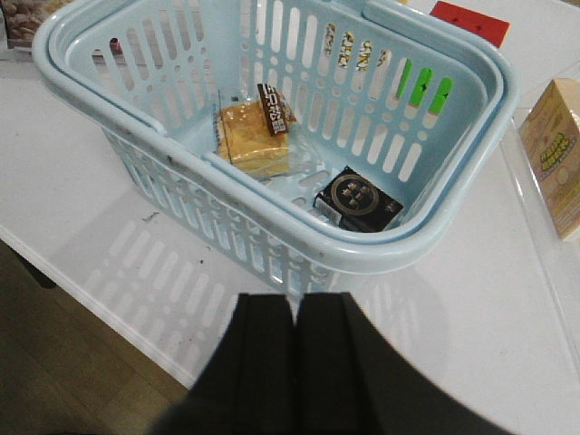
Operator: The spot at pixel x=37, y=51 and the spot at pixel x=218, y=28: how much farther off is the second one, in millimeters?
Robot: 141 mm
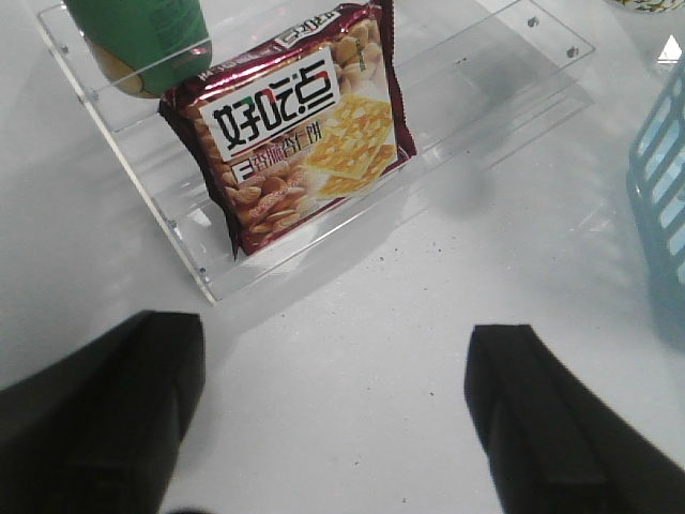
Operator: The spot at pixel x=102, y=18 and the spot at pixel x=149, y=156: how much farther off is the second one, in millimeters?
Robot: 153 mm
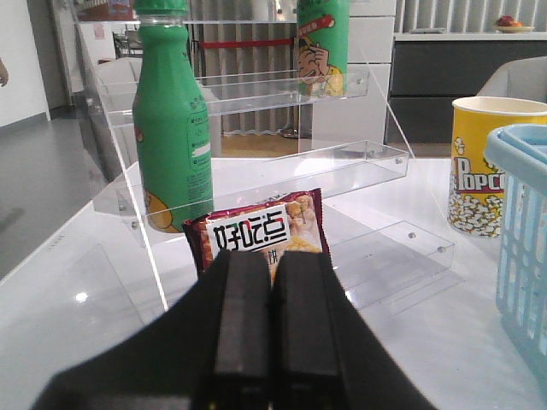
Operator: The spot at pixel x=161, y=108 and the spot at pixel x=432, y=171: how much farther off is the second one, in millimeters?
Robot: 505 mm
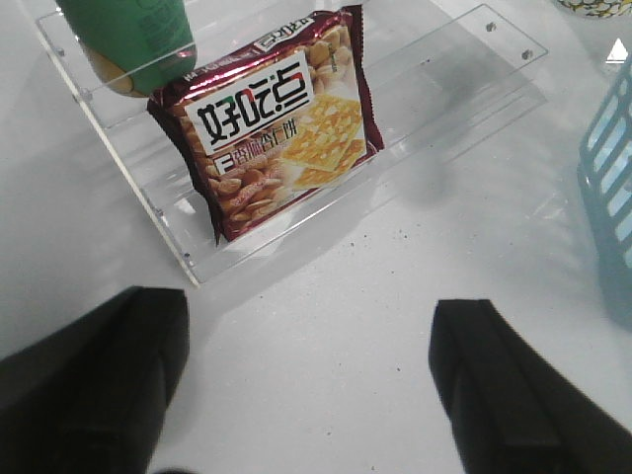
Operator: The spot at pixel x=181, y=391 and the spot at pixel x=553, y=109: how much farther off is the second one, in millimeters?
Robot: 109 mm
